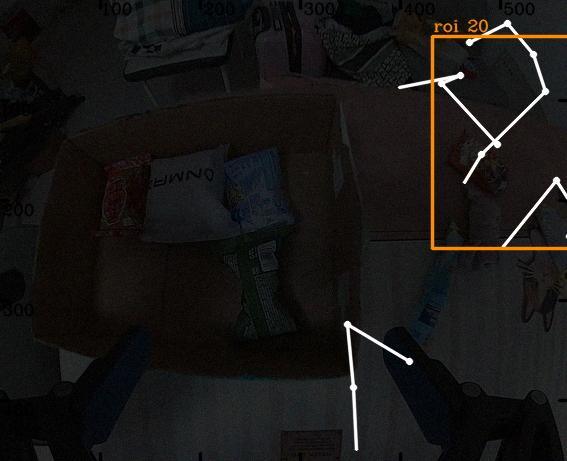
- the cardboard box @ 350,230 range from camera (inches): 9
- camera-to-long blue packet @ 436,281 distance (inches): 11
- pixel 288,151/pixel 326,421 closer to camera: pixel 326,421
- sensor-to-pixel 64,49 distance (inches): 62
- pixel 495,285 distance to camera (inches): 11
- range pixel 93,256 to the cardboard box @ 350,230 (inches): 12
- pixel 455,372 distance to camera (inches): 10
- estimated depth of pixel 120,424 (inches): 10
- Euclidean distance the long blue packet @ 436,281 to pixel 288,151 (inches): 9
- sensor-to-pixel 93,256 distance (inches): 12
